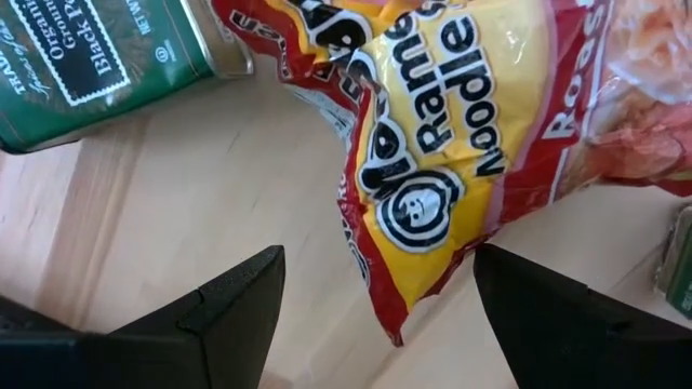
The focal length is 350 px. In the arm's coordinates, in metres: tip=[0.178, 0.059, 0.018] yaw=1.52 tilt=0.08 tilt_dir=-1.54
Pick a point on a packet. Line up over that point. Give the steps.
Packet: at (498, 102)
Going straight down, the gripper lands at: (381, 258)
Offset right in the picture ≈ 0.022 m
Offset up in the picture ≈ 0.050 m
Picture right, in the arm's axes = (cos(yaw), sin(yaw)) = (cos(1.52), sin(1.52)) = (0.051, 0.999)
Picture up, in the arm's axes = (-sin(yaw), cos(yaw)) = (-0.999, 0.051)
Move = offset right · picture right + offset up · picture up = 0.022 · (0.051, 0.999) + 0.050 · (-0.999, 0.051) = (-0.049, 0.025) m
Goal = tip + move = (0.178, 0.059) + (-0.049, 0.025) = (0.129, 0.084) m
Length of the move = √((-0.049)² + 0.025²) = 0.055 m
Lined up to begin with (within 0.02 m)? 0.055 ≥ 0.02, so no
